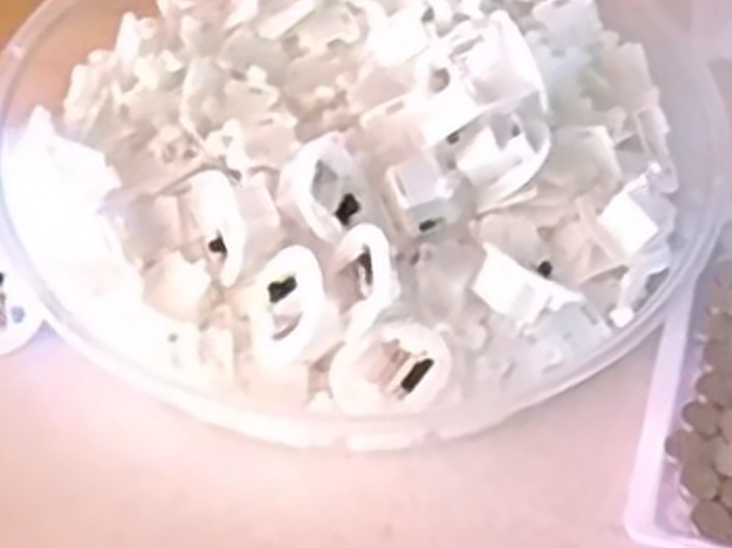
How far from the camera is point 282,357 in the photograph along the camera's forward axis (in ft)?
1.237

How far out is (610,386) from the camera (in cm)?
39.4

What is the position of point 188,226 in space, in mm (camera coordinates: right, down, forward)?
(-54, -15, 412)

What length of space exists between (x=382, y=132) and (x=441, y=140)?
25mm

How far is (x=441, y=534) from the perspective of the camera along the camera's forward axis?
36.7 centimetres

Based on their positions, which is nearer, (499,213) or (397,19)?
(499,213)

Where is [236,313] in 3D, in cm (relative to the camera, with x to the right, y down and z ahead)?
(-3.7, 1.2, 39.3)

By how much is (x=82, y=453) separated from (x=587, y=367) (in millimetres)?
148

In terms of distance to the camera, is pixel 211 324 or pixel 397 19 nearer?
pixel 211 324

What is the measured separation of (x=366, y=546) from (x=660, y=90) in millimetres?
186

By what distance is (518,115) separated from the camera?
0.409 meters

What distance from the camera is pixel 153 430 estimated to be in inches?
15.26

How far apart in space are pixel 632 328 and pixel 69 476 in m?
0.168

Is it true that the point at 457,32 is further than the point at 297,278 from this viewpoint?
Yes

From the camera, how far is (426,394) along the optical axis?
14.19 inches

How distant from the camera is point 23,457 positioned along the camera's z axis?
14.95 inches

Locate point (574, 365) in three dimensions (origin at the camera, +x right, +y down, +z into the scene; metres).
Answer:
(0.062, 0.027, 0.389)

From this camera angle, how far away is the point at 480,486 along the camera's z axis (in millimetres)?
377

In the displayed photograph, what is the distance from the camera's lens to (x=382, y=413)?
0.358 metres

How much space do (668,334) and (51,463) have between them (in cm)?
18.4
